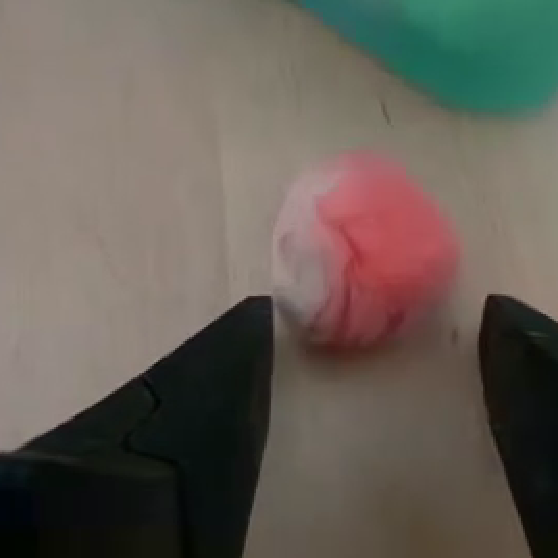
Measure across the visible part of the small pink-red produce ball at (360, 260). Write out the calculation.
Real size ≈ 2.8 cm
Edge pixels: (304, 176), (406, 328)
Size in pixels = √((406 − 304)² + (328 − 176)²) = 183 px
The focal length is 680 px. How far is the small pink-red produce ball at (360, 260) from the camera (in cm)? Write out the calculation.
Depth = focal length × real size ÷ size in pixels = 680 × 2.8 ÷ 183 = 10.4 cm
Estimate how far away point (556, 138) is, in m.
0.132
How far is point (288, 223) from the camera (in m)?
0.103
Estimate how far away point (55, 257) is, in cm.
12.3
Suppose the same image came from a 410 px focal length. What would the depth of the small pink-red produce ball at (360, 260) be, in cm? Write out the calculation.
Depth = focal length × real size ÷ size in pixels = 410 × 2.8 ÷ 183 = 6.3 cm
